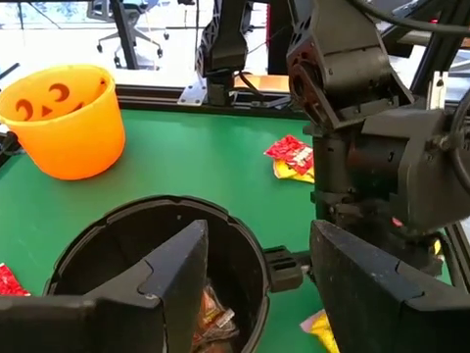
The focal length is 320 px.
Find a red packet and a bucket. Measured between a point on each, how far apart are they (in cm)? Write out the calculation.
Red packet: at (289, 150), depth ≈ 51.4 cm
Bucket: at (56, 107), depth ≈ 55.6 cm
Offset across the image ≈ 40.9 cm
Depth offset = 55.6 − 51.4 = 4.2 cm
Distance = √(offset across the image² + depth offset²) = √(40.9² + 4.2²) = 41.1 cm
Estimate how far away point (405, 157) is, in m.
0.188
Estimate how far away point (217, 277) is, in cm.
33.5
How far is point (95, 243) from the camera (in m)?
0.286
